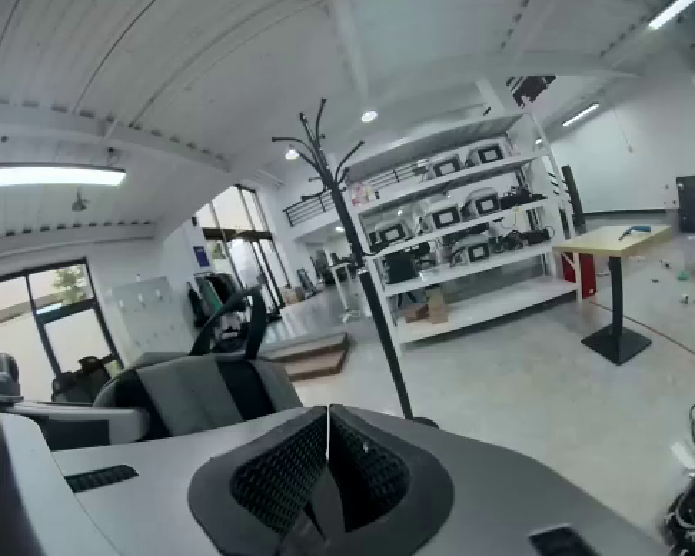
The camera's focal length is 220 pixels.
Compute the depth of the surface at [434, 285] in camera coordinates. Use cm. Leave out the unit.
196
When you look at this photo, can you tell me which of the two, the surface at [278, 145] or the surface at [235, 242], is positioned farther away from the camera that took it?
surface at [235, 242]
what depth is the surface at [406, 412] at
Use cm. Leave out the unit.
99
